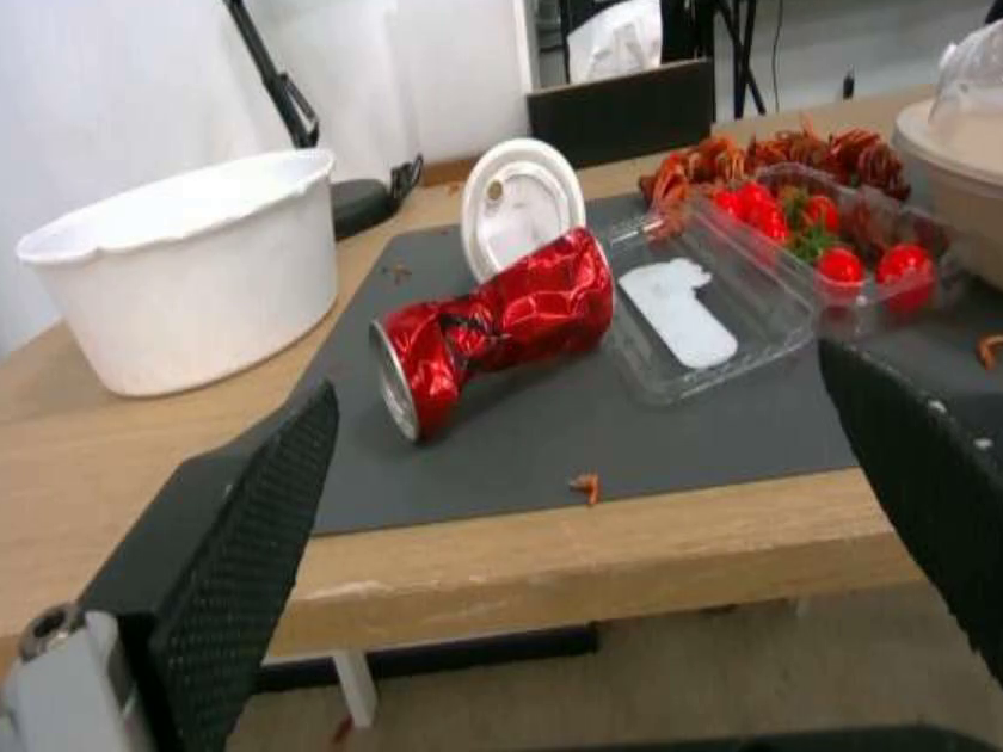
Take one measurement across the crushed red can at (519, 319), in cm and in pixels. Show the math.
True size: about 13.6 cm
Edge pixels: (381, 389), (610, 274)
Apparent size = sqrt((610 - 381)^2 + (389 - 274)^2) = 256 px
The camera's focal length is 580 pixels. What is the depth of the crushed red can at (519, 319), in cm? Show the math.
Depth = focal length * true size / apparent size = 580 * 13.6 / 256 = 30.8 cm
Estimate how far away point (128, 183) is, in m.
0.84
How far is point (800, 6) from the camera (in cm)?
253.3
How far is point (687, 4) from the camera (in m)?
2.27
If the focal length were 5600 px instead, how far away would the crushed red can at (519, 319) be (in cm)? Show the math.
Depth = focal length * true size / apparent size = 5600 * 13.6 / 256 = 297.5 cm
